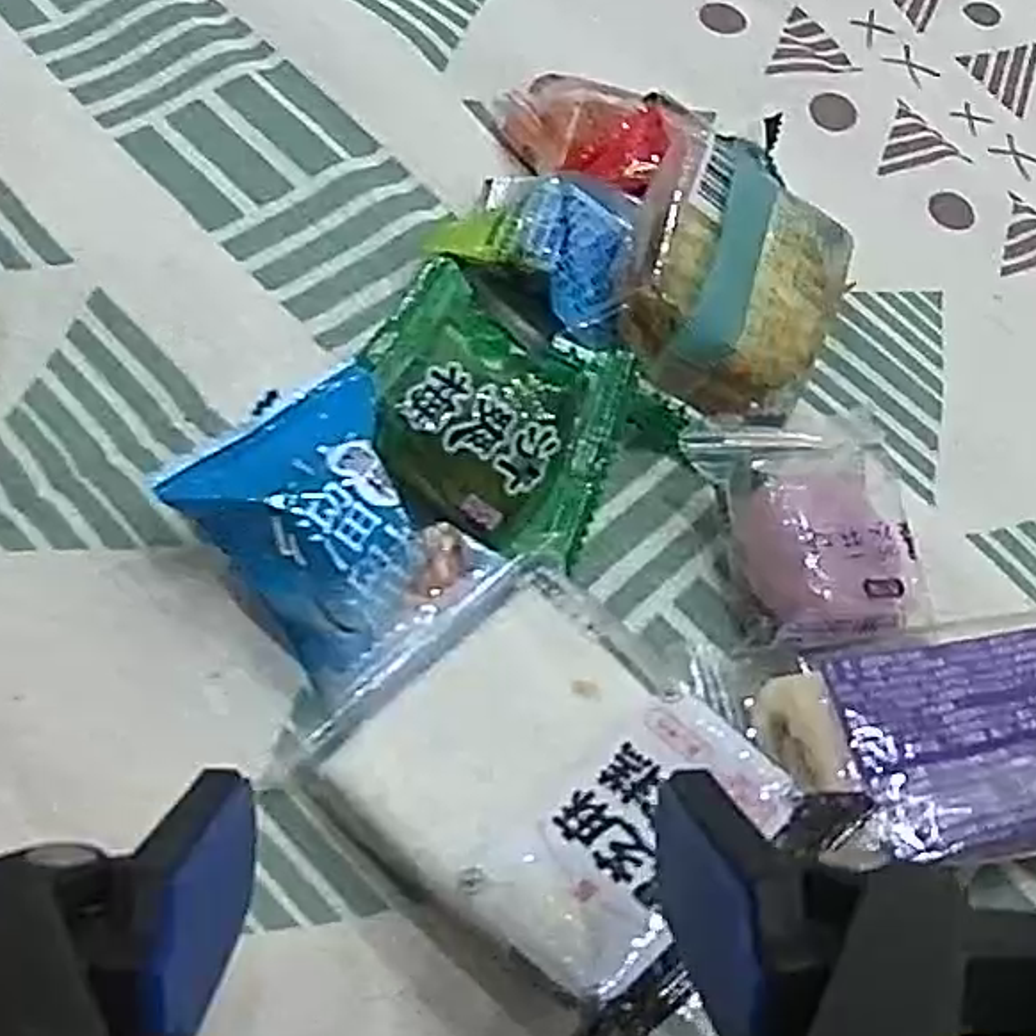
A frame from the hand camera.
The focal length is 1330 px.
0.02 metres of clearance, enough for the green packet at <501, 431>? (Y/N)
N.
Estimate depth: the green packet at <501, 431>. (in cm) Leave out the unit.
24.4
